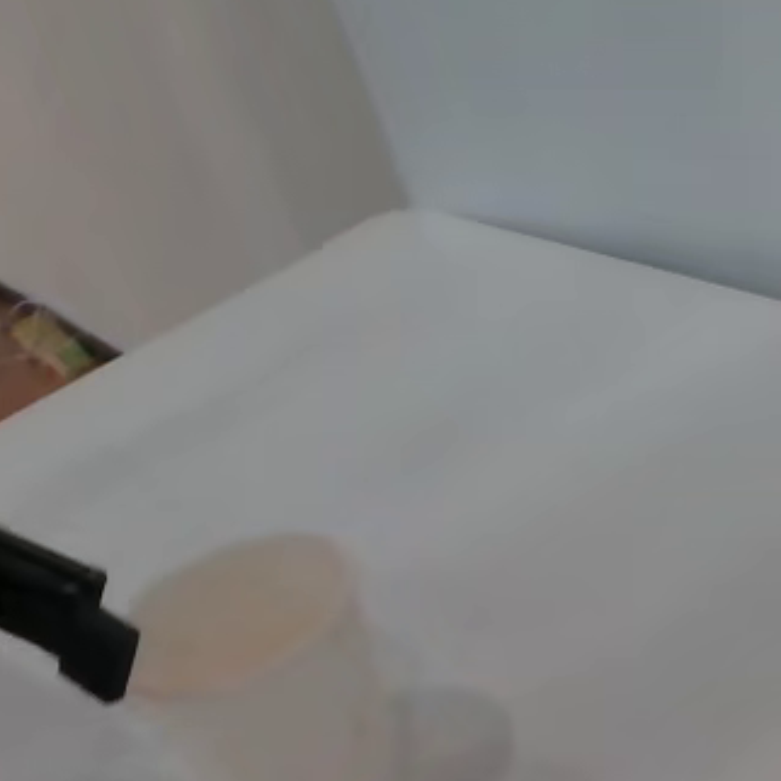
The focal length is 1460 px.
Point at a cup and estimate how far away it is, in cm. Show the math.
Pixel: (253, 670)
Edge pixels: (170, 740), (381, 684)
Apparent span = √((381 - 170)² + (740 - 684)²) = 218 px
True span ≈ 5.8 cm
Distance = focal length × true span / apparent span = 1460 × 5.8 / 218 = 38.8 cm
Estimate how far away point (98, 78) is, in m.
1.515
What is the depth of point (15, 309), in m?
2.355
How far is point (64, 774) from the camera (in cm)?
48.9
